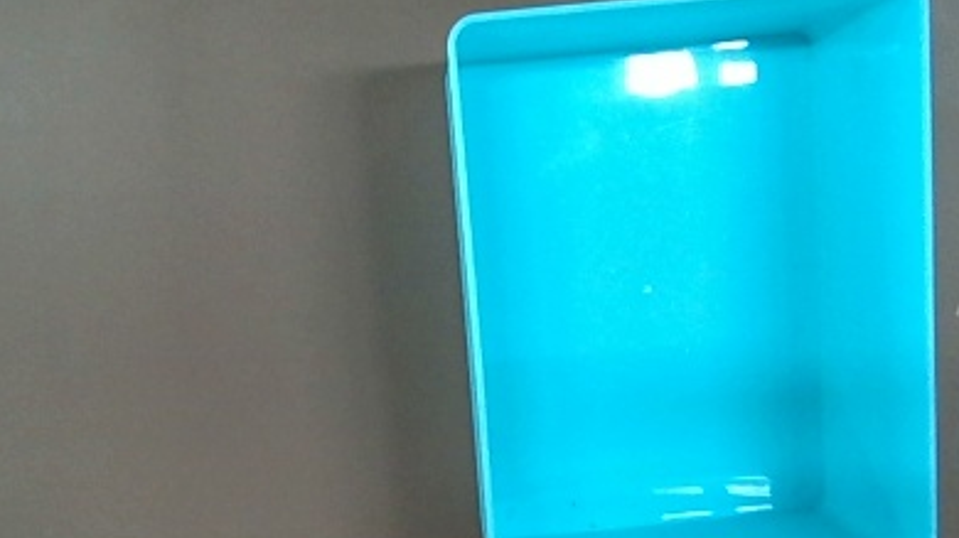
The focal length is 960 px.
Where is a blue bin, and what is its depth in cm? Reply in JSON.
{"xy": [689, 173], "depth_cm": 58.4}
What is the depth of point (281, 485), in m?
0.601
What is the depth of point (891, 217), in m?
0.515
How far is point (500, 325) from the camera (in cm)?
59.2
